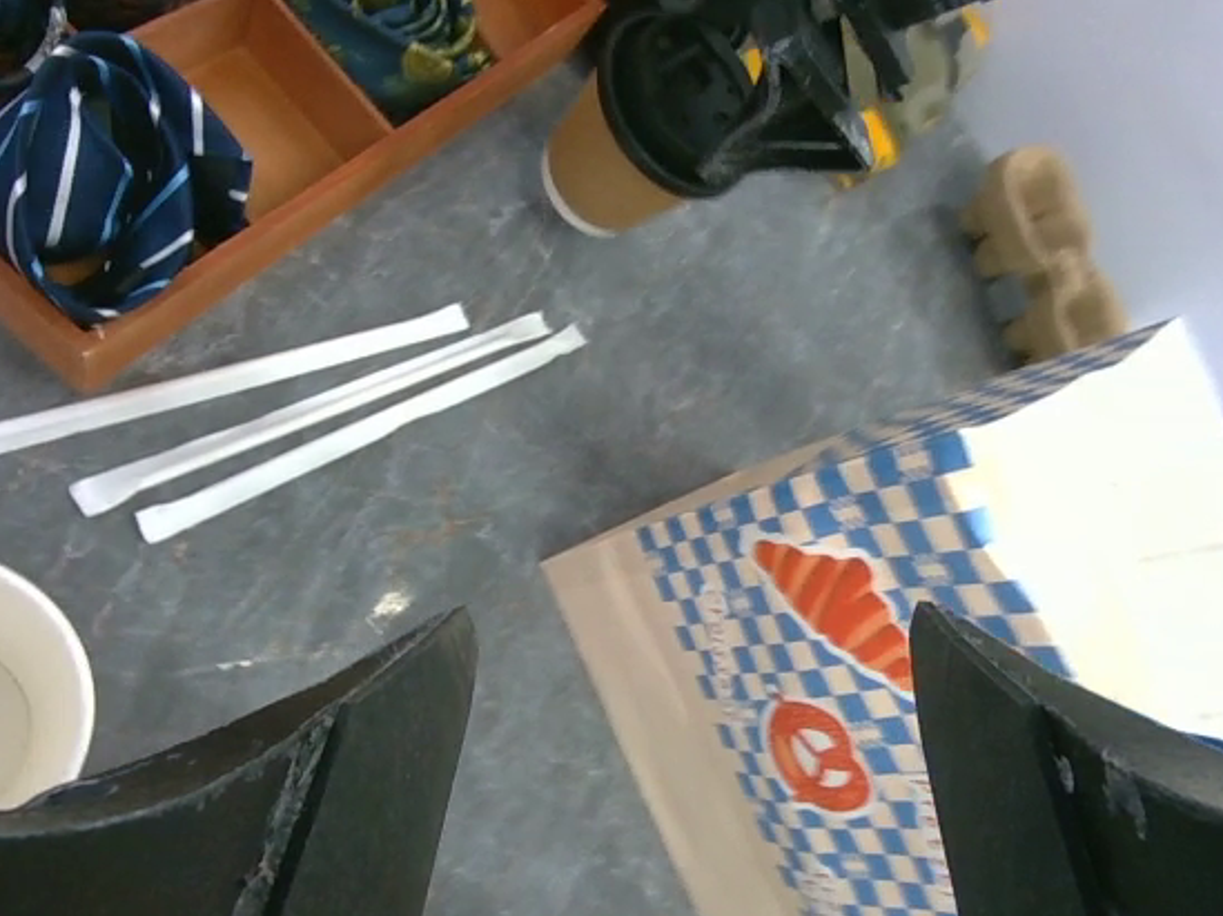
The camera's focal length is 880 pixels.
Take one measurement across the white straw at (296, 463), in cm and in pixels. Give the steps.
Actual size ≈ 24.2 cm
Opposite edges: (140, 530), (585, 340)
Size in the image = √((585 - 140)² + (530 - 340)²) = 484 px
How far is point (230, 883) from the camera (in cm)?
7.3
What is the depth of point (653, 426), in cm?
52.4
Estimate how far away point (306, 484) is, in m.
0.40
